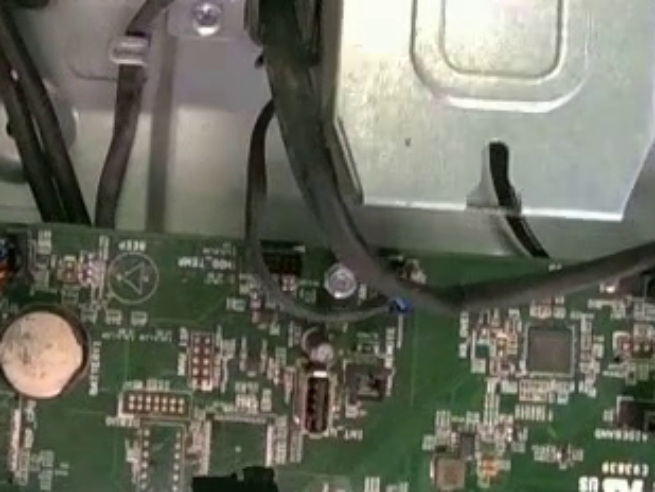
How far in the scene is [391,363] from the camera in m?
0.21

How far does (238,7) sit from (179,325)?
0.08 metres

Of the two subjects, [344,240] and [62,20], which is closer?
[344,240]

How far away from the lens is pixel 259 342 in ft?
0.68

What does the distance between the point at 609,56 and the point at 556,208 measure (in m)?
0.02

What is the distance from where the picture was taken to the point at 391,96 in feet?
0.42

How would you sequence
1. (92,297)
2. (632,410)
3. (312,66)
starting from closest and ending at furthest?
(312,66) < (92,297) < (632,410)

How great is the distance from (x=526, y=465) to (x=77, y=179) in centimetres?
13.2

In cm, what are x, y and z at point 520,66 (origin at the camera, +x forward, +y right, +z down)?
(12.9, 2.8, -2.7)

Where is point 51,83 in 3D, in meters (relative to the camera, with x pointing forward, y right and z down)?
(0.213, -0.073, -0.043)

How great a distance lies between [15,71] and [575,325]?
6.00 inches

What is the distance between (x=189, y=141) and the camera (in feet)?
0.71

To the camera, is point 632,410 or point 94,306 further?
point 632,410

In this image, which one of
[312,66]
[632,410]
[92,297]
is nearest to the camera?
[312,66]

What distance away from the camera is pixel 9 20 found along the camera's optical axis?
0.20m

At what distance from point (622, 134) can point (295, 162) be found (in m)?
0.05

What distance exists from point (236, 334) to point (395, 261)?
4.2 cm

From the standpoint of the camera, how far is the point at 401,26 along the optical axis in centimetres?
12.7

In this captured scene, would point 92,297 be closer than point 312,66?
No

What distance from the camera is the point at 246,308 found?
0.678 feet

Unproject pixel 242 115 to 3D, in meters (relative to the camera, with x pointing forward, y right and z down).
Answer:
(0.218, -0.022, -0.034)

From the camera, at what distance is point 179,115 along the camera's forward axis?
21.5 cm

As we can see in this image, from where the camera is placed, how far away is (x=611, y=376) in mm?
221
